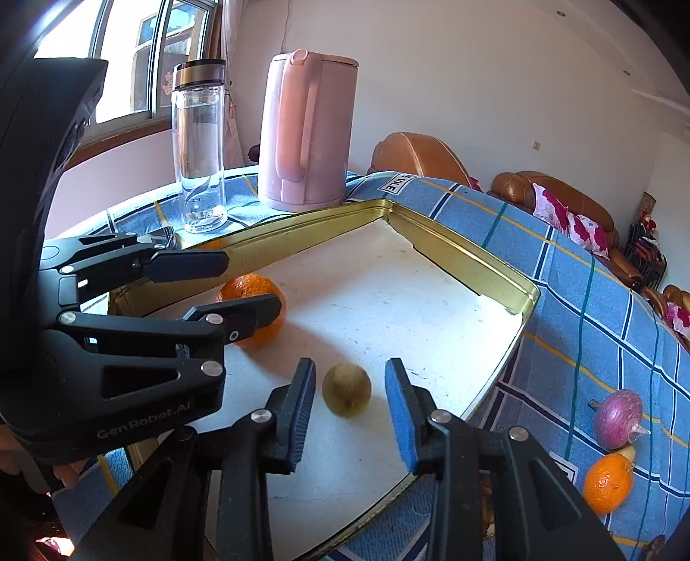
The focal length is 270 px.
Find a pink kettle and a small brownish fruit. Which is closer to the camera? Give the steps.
Pink kettle: pixel (310, 88), depth ~ 21.1 cm
Small brownish fruit: pixel (346, 390), depth ~ 12.4 cm
Depths: 12.4 < 21.1
Closer: small brownish fruit
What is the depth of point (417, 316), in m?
0.207
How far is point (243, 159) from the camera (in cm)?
196.1
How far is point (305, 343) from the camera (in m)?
0.174
